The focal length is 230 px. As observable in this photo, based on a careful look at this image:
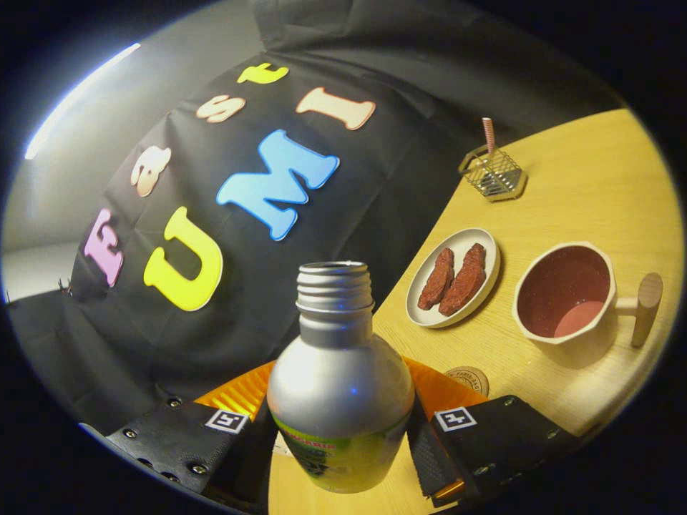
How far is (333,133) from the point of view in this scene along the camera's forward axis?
663 mm

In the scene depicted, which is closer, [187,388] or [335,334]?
[335,334]

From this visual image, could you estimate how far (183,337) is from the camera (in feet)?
1.906

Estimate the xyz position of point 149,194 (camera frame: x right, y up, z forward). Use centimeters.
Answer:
(-71.2, 27.8, 61.0)

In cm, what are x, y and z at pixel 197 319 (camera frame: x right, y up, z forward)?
(-44.3, -21.1, 59.1)

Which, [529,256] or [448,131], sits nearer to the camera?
[529,256]

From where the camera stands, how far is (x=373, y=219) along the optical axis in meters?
0.656

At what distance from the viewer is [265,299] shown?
2.022 feet

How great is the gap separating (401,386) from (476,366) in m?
0.171

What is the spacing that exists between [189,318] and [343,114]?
3.020ft

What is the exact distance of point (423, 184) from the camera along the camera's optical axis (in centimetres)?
67.5

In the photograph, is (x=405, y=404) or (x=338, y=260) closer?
(x=405, y=404)

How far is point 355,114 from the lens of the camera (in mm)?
672

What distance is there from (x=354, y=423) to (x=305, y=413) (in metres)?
0.019

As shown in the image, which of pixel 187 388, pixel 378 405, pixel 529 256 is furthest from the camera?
pixel 187 388

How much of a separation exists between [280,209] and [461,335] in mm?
570

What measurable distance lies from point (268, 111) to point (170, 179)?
44.1 centimetres

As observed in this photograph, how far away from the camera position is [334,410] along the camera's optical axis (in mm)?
67

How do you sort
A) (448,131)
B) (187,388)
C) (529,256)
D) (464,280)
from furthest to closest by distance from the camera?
(448,131) → (187,388) → (464,280) → (529,256)

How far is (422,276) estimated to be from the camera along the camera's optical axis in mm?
407

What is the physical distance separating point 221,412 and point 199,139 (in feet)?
3.068

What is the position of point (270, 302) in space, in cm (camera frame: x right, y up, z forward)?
(-20.3, -14.1, 61.8)

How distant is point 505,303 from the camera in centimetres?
21.7
